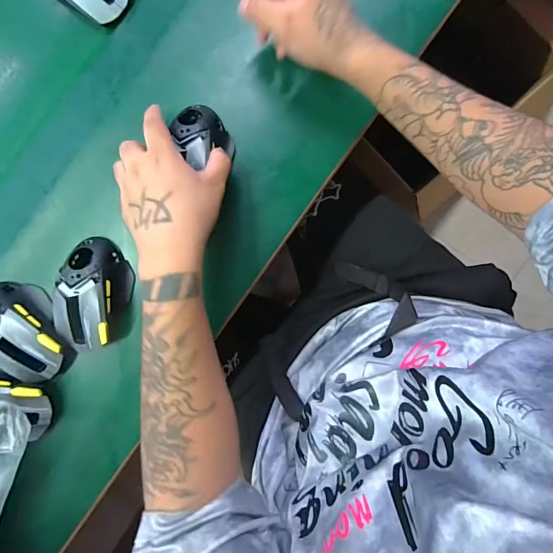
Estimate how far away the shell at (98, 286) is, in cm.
38.8
